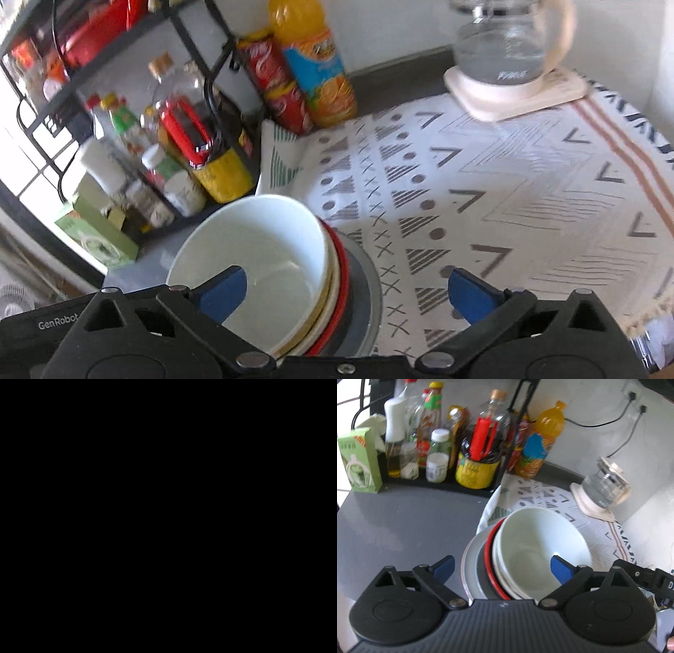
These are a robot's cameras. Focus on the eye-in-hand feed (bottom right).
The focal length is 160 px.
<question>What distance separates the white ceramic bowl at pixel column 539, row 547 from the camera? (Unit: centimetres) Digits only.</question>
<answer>26.2</answer>
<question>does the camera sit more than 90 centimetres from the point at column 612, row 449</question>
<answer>no</answer>
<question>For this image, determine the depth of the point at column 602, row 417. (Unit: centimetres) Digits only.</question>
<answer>38.7</answer>
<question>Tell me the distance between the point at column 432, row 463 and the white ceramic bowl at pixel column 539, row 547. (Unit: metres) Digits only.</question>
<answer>0.293</answer>
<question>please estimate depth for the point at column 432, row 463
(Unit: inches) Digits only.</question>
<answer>12.5</answer>
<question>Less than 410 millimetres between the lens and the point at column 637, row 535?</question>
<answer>no</answer>
